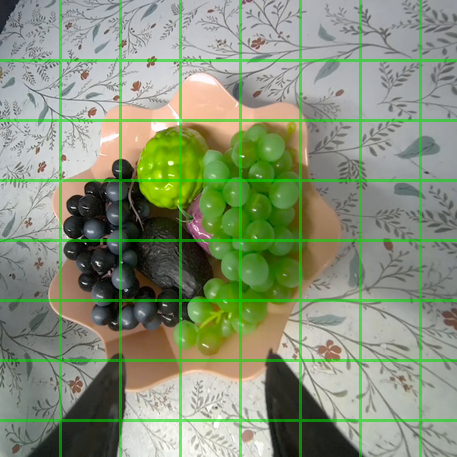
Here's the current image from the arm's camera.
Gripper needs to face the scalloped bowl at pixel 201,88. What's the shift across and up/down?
Move the gripper 0.7 cm to the right and 8.4 cm up.
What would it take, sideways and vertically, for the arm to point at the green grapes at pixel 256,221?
Needs 4.0 cm to the right and 1.4 cm up to point at the green grapes at pixel 256,221.
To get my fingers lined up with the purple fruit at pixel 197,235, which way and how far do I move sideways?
It comes to 0.3 cm to the right.
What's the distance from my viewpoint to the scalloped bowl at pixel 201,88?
Roughly 24.2 cm.
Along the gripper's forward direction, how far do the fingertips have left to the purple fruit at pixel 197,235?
Estimated 12.6 cm.
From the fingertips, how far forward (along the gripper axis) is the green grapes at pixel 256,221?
I'd say 8.6 cm.
